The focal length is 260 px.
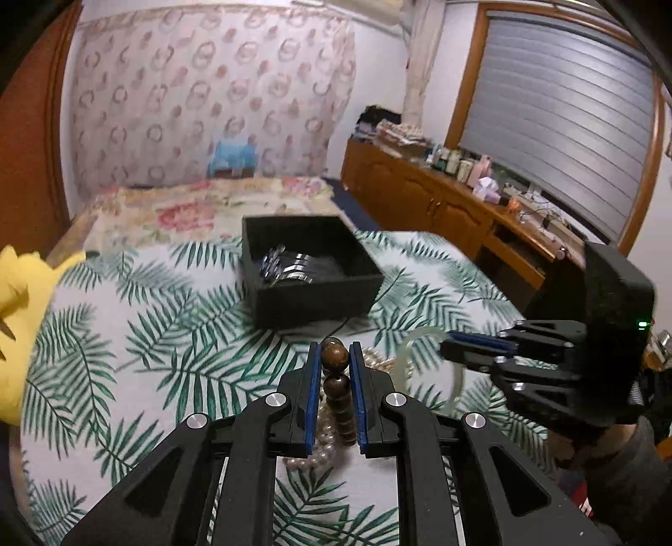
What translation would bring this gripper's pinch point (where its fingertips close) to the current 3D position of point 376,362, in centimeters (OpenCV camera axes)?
(4.0, 3.8, 10.7)

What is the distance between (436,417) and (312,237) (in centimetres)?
29.3

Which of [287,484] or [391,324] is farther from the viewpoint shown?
[391,324]

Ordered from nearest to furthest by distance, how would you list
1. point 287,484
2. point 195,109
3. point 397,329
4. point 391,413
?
point 391,413, point 287,484, point 397,329, point 195,109

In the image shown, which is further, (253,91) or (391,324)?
(253,91)

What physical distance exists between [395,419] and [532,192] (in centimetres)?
182.7

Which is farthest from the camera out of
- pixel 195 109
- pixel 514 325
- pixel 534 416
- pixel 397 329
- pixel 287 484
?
pixel 195 109

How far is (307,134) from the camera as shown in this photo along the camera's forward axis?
72.98 inches

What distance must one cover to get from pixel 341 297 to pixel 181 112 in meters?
1.990

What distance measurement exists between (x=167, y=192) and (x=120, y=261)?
107.8 centimetres

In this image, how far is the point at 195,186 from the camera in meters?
1.143

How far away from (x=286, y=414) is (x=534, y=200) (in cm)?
180.3

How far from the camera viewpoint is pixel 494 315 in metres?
0.343

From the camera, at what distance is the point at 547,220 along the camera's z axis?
1.094 m

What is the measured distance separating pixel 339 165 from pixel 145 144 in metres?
1.699

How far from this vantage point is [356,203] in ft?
4.425

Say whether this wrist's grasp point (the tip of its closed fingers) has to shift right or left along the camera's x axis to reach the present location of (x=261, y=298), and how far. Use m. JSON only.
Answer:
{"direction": "left", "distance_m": 0.063}

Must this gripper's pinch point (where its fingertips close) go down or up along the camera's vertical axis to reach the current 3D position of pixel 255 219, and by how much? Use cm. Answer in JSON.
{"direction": "up", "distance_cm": 11.4}

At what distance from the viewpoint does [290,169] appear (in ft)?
6.536

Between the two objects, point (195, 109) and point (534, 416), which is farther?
point (195, 109)

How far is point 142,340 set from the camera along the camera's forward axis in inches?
7.60

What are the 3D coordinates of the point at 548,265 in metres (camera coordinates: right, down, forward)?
(1.016, -0.098, 0.925)

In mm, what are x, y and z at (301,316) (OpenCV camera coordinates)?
(-33, 30, 249)

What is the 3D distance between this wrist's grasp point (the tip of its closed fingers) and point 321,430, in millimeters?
80

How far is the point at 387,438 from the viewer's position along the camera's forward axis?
0.220 ft

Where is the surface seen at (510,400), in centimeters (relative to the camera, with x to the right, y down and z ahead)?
(11.0, 7.2, 12.4)

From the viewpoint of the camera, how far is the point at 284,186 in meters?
1.325
